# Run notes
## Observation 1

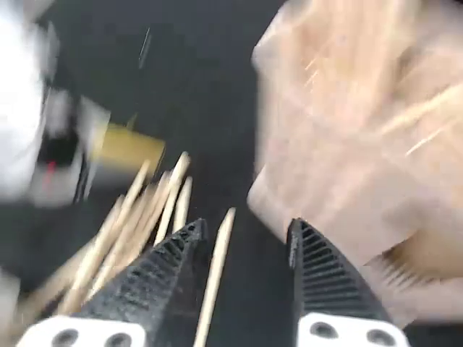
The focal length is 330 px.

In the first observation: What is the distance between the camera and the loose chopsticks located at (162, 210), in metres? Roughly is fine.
0.27 metres

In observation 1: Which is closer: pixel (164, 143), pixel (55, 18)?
Pixel (164, 143)

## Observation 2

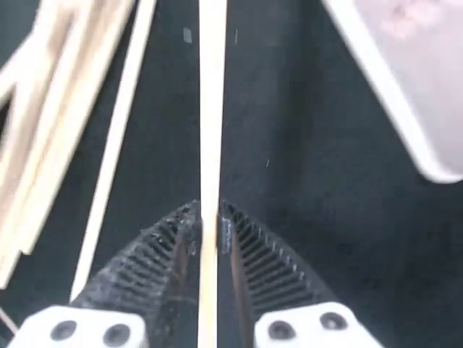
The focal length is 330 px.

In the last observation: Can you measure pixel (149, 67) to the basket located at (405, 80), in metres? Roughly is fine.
0.12 metres

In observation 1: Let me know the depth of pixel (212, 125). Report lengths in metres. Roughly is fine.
0.30 metres

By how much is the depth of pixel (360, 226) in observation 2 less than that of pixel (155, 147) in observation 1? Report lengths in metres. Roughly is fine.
0.12 metres

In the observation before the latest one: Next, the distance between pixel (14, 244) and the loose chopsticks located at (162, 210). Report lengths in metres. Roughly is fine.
0.12 metres

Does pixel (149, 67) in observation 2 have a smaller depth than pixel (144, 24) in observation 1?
Yes

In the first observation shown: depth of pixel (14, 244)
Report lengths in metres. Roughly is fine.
0.25 metres

